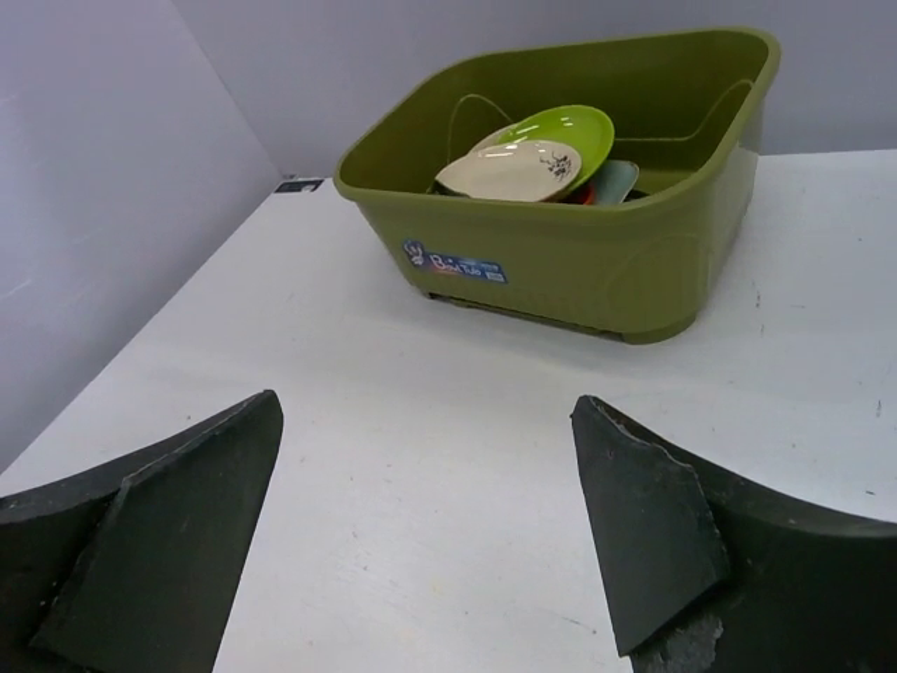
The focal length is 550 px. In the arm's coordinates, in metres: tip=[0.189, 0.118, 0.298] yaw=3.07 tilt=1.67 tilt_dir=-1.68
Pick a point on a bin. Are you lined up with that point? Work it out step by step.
Bin: pixel (631, 269)
Where the gripper would land if lowered vertically: below the picture
Gap right in the picture: about 0.089 m
Gap up in the picture: about 0.246 m
Picture right, in the arm's axes = (cos(yaw), sin(yaw)) = (cos(3.07), sin(3.07)) = (-0.997, 0.072)
Picture up, in the arm's axes = (-sin(yaw), cos(yaw)) = (-0.072, -0.997)
Move = gap right * picture right + gap up * picture up = 0.089 * (-0.997, 0.072) + 0.246 * (-0.072, -0.997) = (-0.106, -0.239) m
Goal = tip + move = (0.189, 0.118) + (-0.106, -0.239) = (0.083, -0.121) m
Length of the move = sqrt((-0.106)^2 + (-0.239)^2) = 0.261 m
Lined up (within 0.02 m)? 0.261 >= 0.02, so no
